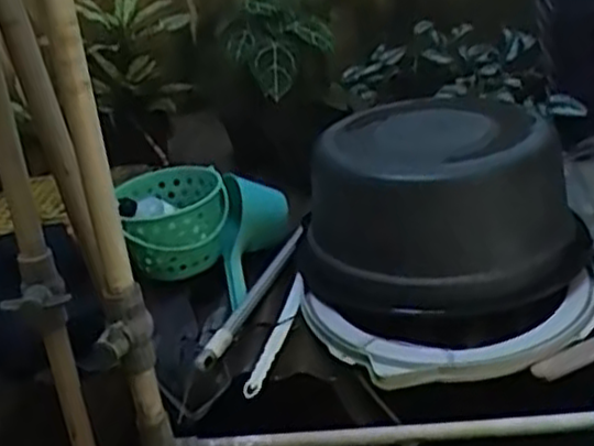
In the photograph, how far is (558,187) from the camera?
1091 mm

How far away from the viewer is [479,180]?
41.98 inches

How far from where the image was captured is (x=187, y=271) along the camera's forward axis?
4.278 ft

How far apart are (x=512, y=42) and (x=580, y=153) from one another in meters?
0.357

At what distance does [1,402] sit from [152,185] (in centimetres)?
40.8

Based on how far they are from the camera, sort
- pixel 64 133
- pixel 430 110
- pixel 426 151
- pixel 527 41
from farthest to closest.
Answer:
pixel 527 41 > pixel 430 110 > pixel 426 151 > pixel 64 133

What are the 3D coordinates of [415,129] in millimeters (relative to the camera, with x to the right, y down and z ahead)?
(172, -136, 1194)

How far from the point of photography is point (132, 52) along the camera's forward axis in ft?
5.198

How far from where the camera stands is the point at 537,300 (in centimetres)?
107.9

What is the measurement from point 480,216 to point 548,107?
1.891 ft

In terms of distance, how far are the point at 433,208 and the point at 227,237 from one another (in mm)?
367

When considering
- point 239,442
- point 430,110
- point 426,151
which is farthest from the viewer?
point 430,110

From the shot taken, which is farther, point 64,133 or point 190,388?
point 190,388

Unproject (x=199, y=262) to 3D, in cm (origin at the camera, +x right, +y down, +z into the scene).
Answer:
(-15.4, 6.3, 130.1)

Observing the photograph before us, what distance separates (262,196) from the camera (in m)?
1.329

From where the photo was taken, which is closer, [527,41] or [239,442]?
[239,442]

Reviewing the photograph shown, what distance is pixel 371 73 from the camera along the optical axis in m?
1.794

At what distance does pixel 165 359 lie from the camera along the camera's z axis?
116.2 cm

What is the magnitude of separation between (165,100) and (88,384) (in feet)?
2.321

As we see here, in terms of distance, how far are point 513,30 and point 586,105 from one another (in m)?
0.299

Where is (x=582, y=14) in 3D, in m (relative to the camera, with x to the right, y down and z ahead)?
(0.526, -0.383, 1.508)

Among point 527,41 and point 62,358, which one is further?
point 527,41

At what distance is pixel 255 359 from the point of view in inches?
43.31
